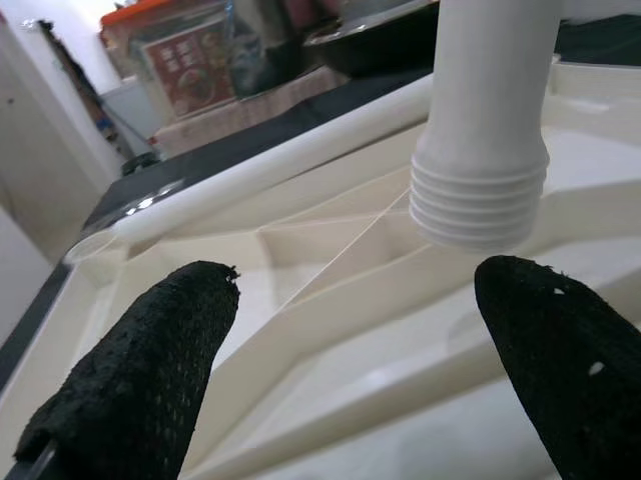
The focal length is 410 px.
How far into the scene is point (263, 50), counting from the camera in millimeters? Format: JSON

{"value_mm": 886}

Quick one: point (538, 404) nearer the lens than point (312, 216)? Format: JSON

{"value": true}

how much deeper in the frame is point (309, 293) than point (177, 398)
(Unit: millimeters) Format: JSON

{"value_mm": 133}

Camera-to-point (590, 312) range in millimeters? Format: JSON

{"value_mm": 70}

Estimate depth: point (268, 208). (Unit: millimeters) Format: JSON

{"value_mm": 328}

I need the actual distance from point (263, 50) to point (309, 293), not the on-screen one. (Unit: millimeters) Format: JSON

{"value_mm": 820}

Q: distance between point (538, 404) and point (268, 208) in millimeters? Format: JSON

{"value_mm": 270}

